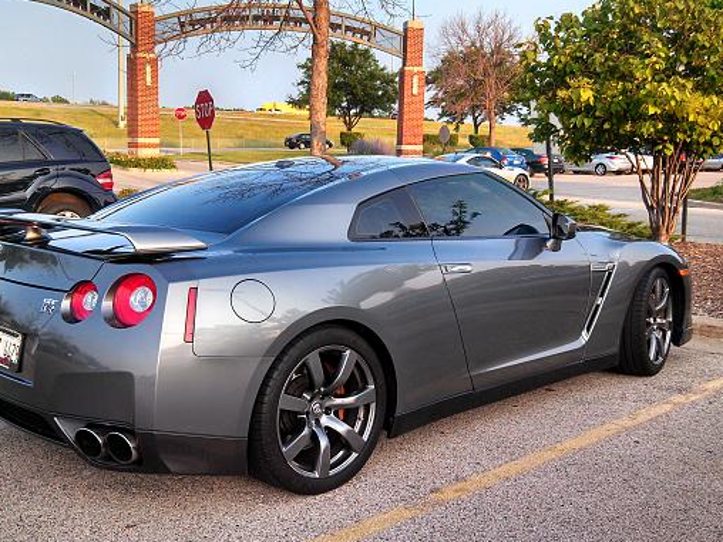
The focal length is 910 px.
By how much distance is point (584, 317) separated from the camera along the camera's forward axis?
5431 millimetres

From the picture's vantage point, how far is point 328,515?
3.80 m

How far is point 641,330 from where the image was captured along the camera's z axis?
584 cm

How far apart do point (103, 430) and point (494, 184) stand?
2694 millimetres

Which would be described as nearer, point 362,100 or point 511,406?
point 511,406

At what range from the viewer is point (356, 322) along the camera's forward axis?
405 cm

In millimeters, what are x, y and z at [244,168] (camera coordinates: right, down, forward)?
(-675, -588, 5266)

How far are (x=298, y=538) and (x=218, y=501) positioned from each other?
53 cm

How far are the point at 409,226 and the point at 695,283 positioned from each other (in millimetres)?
6012

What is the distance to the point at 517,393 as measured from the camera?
504 centimetres

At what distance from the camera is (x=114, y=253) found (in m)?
3.70

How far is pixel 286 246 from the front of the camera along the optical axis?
4.05 meters

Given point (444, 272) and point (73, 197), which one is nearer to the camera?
point (444, 272)

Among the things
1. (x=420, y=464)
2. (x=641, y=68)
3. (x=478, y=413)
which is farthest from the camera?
(x=641, y=68)

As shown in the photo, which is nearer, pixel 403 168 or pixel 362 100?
pixel 403 168

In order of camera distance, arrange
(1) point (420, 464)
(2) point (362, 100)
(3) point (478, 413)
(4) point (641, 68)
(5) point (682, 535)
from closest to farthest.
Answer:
(5) point (682, 535), (1) point (420, 464), (3) point (478, 413), (4) point (641, 68), (2) point (362, 100)

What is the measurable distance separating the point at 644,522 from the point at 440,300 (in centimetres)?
139

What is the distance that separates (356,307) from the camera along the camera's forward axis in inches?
159

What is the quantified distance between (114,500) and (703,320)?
18.0 ft

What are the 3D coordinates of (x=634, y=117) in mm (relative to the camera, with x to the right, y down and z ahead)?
(3296, -1857, 11101)

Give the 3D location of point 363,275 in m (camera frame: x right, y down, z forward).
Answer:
(0.01, 0.02, 4.15)

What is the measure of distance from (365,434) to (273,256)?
92cm

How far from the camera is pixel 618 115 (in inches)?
442
